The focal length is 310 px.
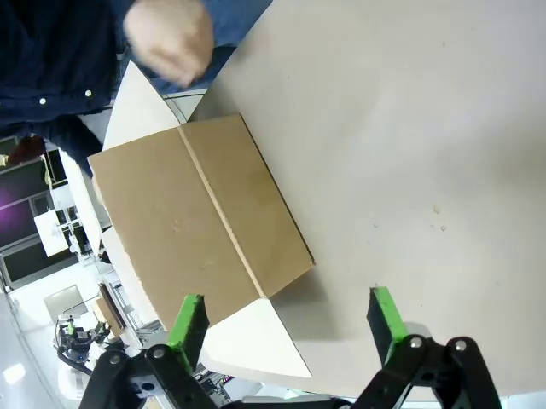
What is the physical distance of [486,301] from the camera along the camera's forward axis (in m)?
0.269

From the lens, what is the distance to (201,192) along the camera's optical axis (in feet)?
1.219

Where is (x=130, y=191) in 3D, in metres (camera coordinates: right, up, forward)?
(-0.168, 0.024, 0.337)

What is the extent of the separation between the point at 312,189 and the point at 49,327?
665.7 cm

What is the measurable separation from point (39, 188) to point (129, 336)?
5126 mm

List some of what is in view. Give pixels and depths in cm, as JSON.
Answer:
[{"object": "box", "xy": [200, 213], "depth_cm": 36.6}]

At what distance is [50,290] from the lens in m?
4.919

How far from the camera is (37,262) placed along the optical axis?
4888 mm

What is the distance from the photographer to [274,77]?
0.374m

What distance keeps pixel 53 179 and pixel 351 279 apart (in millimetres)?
6387

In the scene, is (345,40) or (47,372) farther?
(47,372)

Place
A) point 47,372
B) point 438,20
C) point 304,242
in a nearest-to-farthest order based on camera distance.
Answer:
point 438,20 → point 304,242 → point 47,372

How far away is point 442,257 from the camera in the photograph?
296 millimetres

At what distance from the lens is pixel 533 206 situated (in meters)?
0.211

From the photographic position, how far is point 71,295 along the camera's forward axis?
5.154 metres

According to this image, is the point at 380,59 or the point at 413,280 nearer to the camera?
the point at 380,59

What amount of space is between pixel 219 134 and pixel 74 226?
5.171 metres

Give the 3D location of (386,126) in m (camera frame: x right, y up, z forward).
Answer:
(0.116, 0.088, 0.296)
